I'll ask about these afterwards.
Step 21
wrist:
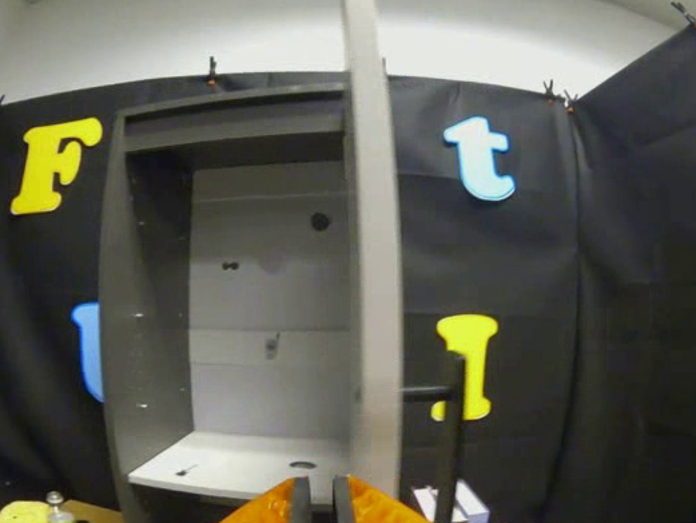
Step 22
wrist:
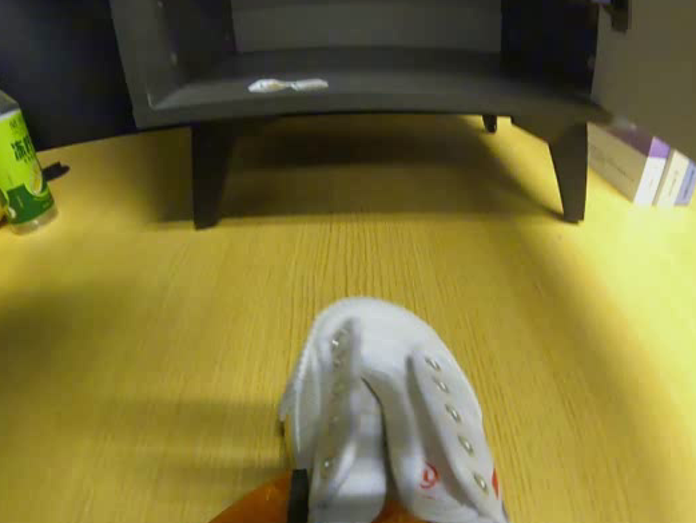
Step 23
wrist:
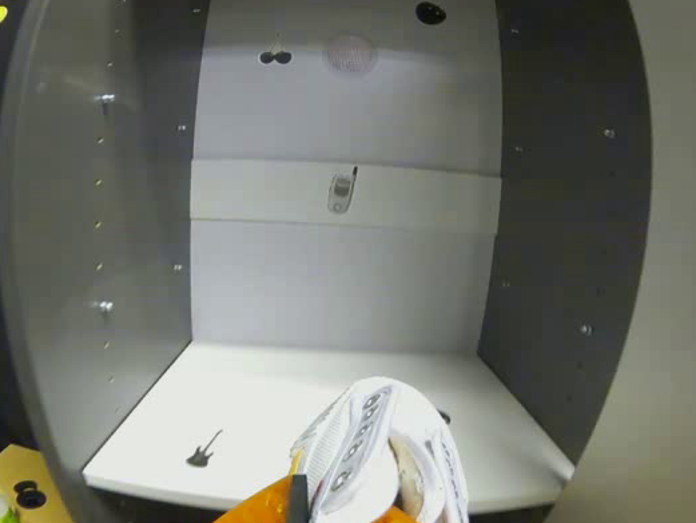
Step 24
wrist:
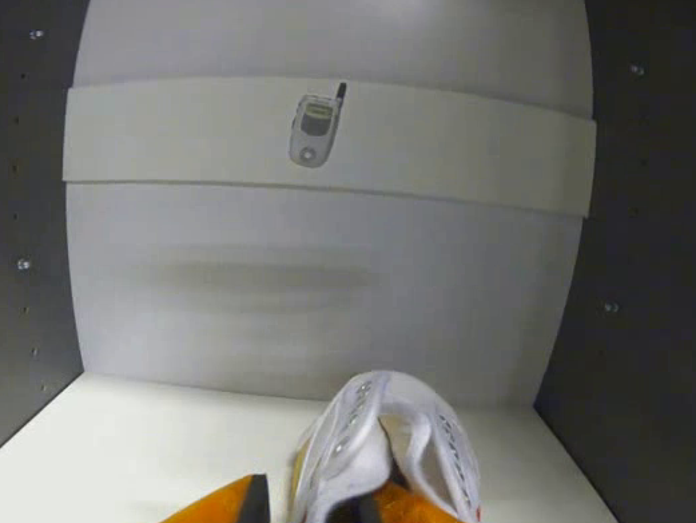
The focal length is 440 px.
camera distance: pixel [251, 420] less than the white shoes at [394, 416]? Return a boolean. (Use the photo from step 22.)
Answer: False
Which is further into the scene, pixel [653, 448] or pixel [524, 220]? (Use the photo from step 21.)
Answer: Pixel [524, 220].
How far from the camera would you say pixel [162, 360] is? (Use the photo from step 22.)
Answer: Approx. 24.5 cm.
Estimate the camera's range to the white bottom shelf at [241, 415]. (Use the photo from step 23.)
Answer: Approx. 32.2 cm.
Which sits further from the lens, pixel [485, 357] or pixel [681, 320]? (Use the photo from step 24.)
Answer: Pixel [485, 357].
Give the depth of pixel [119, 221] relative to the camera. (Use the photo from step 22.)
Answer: Approx. 38.5 cm.
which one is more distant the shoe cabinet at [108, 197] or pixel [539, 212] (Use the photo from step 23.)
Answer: Pixel [539, 212].
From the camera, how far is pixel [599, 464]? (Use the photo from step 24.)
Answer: Approx. 19.7 cm.
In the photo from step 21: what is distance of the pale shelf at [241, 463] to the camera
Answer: Approx. 61.2 cm.
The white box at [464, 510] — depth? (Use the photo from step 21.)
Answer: Approx. 54.7 cm.
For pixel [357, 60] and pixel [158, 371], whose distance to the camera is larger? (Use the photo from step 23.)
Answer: Pixel [357, 60].
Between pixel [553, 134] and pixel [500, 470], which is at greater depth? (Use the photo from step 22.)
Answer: Pixel [553, 134].
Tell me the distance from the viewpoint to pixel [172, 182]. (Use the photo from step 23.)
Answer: Approx. 40.5 cm.
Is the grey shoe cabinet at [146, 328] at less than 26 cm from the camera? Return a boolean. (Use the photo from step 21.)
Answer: False
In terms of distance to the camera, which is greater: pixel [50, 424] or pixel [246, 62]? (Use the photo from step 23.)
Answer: Pixel [246, 62].
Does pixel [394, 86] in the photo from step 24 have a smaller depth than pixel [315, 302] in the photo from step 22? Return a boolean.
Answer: True
